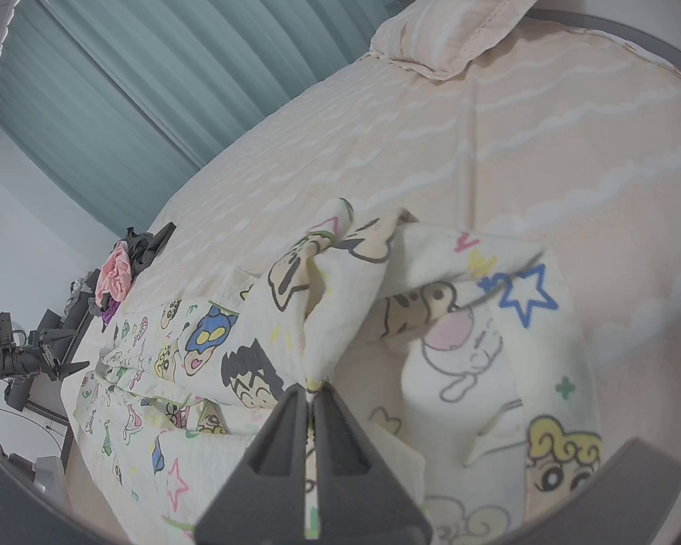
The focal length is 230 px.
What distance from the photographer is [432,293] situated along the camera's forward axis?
10.2 cm

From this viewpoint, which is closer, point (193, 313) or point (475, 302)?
point (475, 302)

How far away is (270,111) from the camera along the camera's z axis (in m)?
1.223

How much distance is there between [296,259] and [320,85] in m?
1.038

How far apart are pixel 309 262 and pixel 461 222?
9.9 centimetres

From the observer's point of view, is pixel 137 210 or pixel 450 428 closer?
pixel 450 428

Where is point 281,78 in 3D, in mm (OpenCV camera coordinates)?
(-304, -1131, 1082)

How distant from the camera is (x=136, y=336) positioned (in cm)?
28.4

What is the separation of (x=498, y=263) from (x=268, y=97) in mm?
1579

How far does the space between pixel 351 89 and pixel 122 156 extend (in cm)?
197.5

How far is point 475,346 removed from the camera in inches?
3.60

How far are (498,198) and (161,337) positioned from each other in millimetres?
343

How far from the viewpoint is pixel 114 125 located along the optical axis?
1038 mm

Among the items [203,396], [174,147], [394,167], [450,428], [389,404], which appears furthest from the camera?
[174,147]

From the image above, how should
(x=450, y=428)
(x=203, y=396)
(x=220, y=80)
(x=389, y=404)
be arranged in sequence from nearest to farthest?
(x=450, y=428) < (x=389, y=404) < (x=203, y=396) < (x=220, y=80)

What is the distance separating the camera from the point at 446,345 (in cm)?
9.7

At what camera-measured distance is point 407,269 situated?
0.089 meters

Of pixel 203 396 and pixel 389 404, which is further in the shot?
pixel 203 396

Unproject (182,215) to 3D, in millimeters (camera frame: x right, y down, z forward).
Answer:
(-495, -181, 624)

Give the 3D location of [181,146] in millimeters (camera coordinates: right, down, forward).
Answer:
(-1123, -913, 1306)

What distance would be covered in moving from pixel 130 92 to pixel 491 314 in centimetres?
208.5

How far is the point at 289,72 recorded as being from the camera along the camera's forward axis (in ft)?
3.480

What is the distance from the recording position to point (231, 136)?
1314 millimetres
